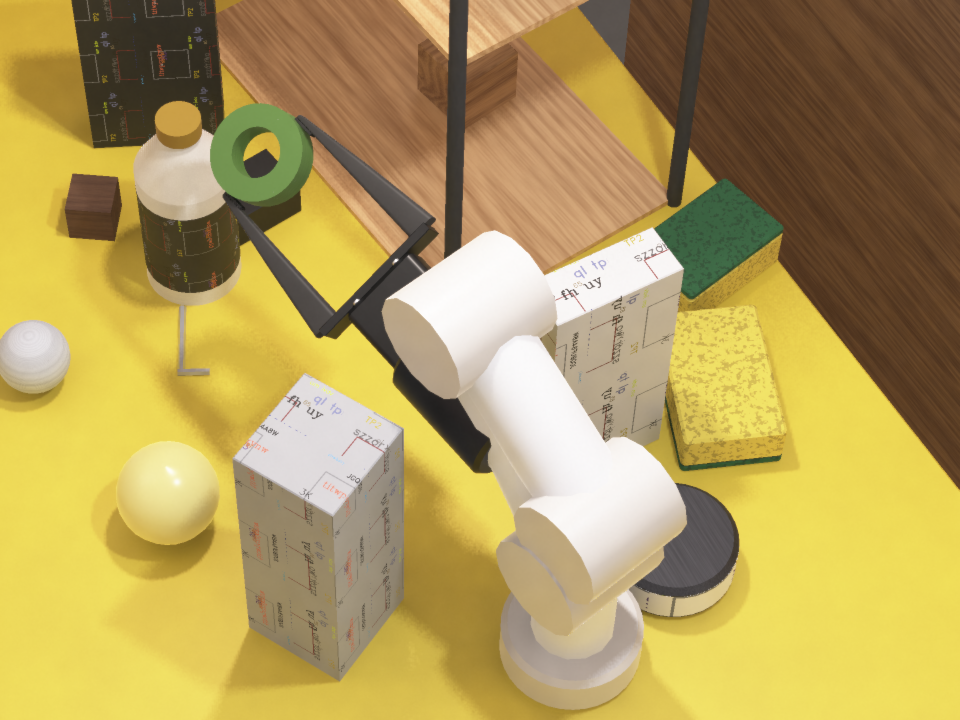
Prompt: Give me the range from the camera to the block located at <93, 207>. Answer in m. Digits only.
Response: 1.82

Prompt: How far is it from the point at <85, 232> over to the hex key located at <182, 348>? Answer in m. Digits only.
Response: 0.12

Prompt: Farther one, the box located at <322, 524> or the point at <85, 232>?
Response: point at <85, 232>

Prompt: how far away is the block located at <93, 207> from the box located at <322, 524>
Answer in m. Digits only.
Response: 0.42

